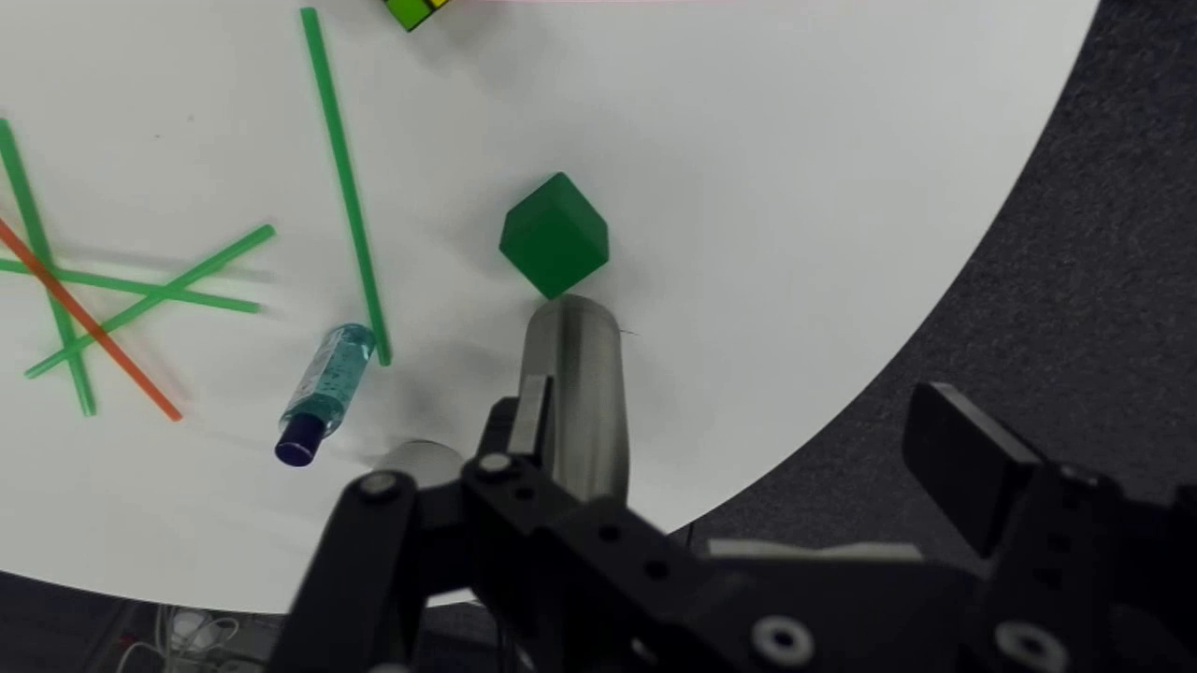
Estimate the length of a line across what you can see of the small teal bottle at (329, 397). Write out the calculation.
True size ≈ 3.8 cm
Edge pixels: (300, 382), (347, 407)
Size in the image = sqrt((347 - 300)^2 + (407 - 382)^2) = 53 px
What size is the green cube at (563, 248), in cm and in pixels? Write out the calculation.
True size ≈ 6.6 cm
Edge pixels: (523, 200), (586, 276)
Size in the image = sqrt((586 - 523)^2 + (276 - 200)^2) = 99 px
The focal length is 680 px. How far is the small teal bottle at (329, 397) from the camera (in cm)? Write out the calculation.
Depth = focal length * true size / size in the image = 680 * 3.8 / 53 = 48.8 cm
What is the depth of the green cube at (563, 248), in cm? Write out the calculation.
Depth = focal length * true size / size in the image = 680 * 6.6 / 99 = 45.3 cm
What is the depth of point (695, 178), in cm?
45.4
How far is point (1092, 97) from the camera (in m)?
1.15
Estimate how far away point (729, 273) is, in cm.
49.5
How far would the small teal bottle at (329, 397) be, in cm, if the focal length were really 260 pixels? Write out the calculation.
Depth = focal length * true size / size in the image = 260 * 3.8 / 53 = 18.6 cm
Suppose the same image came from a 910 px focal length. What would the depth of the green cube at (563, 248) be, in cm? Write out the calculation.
Depth = focal length * true size / size in the image = 910 * 6.6 / 99 = 60.7 cm
